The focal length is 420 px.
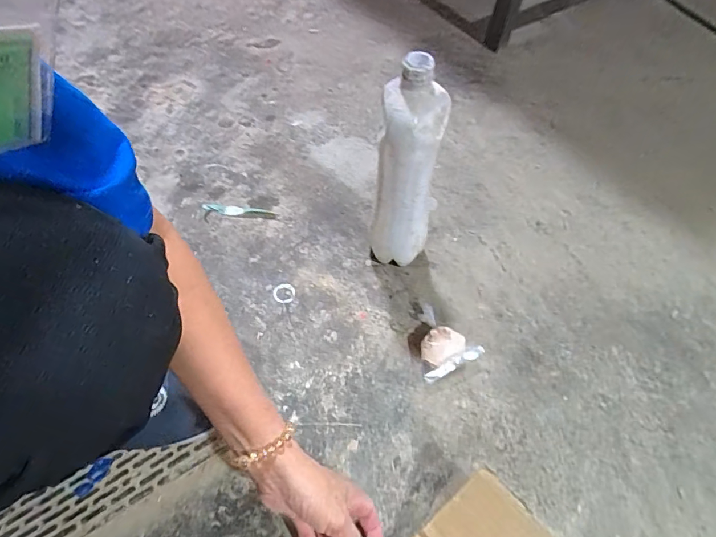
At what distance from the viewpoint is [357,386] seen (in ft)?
1.679

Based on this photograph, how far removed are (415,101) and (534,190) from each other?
1.230ft

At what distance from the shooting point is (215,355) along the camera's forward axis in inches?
13.50

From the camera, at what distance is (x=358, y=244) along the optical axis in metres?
0.624

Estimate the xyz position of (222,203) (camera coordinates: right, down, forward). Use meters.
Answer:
(-0.210, -0.101, 0.650)

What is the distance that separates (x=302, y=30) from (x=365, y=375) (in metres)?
0.775

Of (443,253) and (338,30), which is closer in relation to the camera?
(443,253)

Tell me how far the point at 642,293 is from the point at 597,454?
0.825 ft

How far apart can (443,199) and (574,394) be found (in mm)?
340

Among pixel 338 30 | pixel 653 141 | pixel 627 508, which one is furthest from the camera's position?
pixel 338 30

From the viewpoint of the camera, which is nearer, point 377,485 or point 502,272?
point 377,485

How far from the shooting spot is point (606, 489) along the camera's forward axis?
0.453 metres

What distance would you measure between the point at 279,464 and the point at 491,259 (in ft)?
1.363

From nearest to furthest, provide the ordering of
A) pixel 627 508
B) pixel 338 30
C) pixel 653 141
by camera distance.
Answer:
pixel 627 508 → pixel 653 141 → pixel 338 30

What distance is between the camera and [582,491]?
45.3cm

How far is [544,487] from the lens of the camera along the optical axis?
0.453 m

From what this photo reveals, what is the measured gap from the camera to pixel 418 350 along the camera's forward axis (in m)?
0.530

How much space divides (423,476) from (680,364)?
0.364m

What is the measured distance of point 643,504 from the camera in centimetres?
44.6

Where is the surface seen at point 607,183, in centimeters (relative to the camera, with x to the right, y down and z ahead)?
(43.3, -14.7, 72.8)

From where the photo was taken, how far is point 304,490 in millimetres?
343

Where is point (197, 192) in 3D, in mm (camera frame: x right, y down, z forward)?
(-252, -119, 660)

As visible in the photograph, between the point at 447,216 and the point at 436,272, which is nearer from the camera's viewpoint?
the point at 436,272
